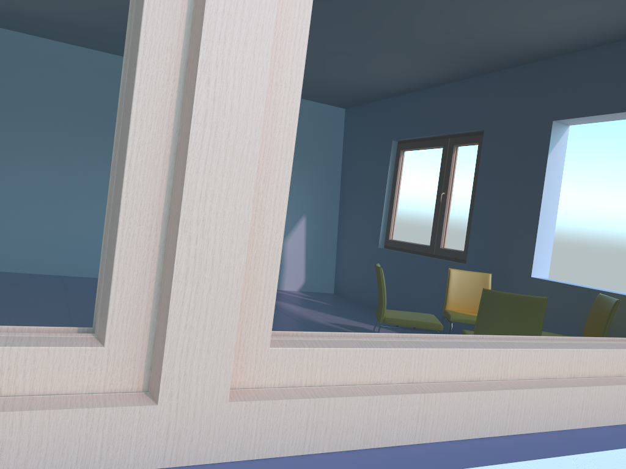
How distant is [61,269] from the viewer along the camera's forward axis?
19.3 ft

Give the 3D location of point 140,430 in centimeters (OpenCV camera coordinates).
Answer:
(-16, 18, 51)

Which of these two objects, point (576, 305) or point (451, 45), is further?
point (451, 45)

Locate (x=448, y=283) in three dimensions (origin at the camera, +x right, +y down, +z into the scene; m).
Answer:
(1.09, 0.39, 4.37)

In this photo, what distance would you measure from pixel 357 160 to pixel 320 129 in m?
0.69

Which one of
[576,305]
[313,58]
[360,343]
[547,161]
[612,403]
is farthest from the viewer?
[313,58]

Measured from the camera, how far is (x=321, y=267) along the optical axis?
7138 mm

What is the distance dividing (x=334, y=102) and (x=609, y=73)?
3.74m

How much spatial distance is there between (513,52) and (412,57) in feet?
2.85

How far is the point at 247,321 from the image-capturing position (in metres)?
0.57

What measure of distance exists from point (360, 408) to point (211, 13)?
0.44m

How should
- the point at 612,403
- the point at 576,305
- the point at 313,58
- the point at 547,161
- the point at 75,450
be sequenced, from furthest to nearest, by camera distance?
the point at 313,58 → the point at 547,161 → the point at 576,305 → the point at 612,403 → the point at 75,450

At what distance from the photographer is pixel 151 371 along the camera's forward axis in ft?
1.74

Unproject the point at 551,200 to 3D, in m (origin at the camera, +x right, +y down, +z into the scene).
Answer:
(1.94, -0.28, 4.41)

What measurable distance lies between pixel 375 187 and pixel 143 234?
614 centimetres

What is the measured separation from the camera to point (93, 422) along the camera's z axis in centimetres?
49

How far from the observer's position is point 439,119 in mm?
5599

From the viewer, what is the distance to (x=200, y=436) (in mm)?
534

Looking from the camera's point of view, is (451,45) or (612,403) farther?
(451,45)

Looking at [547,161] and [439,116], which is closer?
[547,161]

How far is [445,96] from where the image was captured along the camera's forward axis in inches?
219

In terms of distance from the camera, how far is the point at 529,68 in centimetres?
461

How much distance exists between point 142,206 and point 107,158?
5919 mm
